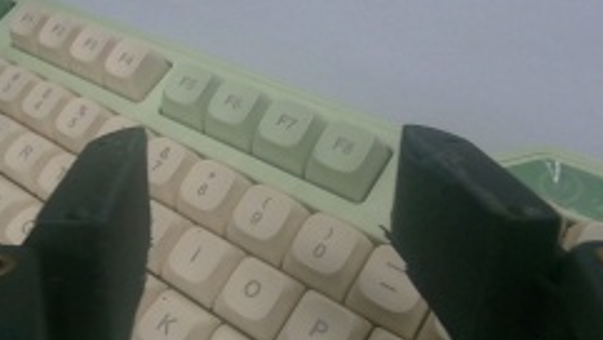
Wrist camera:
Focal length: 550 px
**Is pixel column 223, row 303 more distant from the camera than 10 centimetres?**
yes

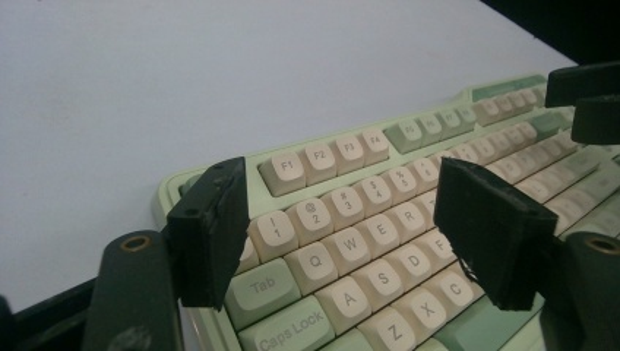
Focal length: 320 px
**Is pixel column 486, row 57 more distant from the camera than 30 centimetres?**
yes

